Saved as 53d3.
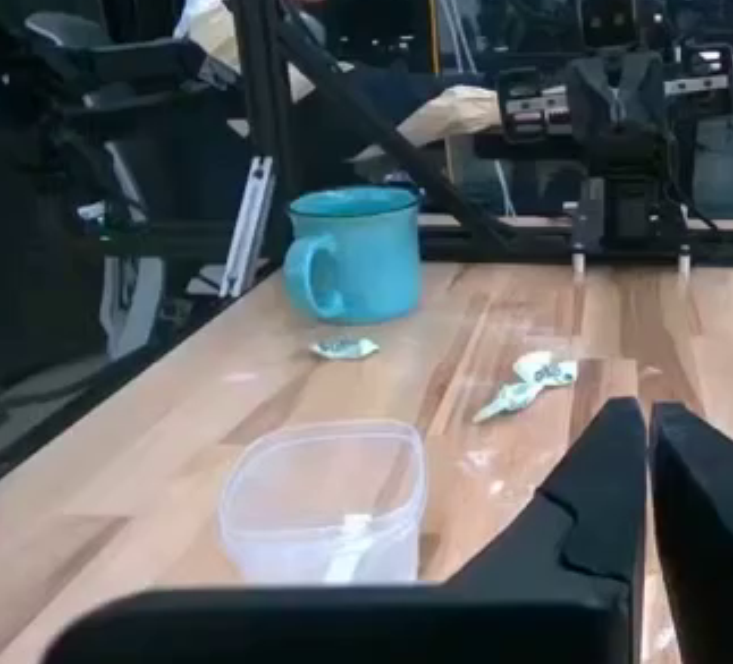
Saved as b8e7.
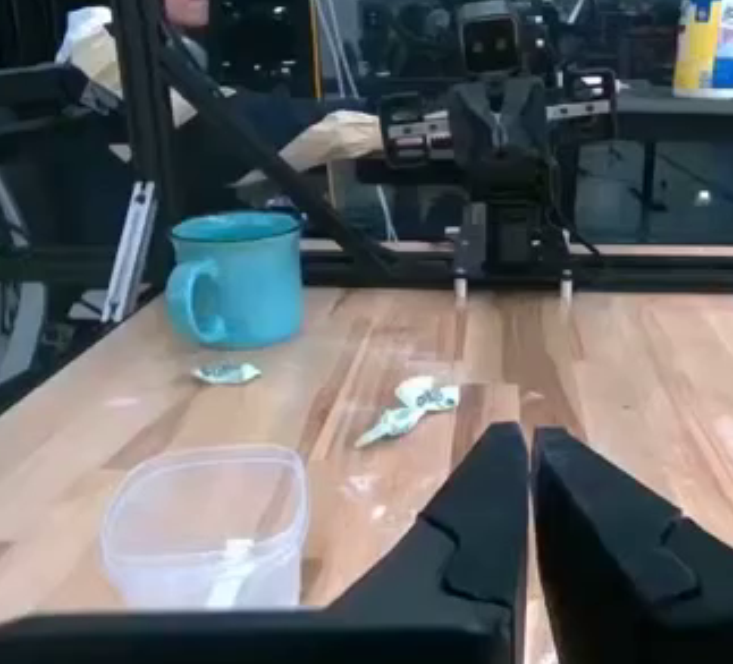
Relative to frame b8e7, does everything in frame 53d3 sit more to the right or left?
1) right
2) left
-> 1)
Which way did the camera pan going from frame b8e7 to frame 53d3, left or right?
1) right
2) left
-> 2)
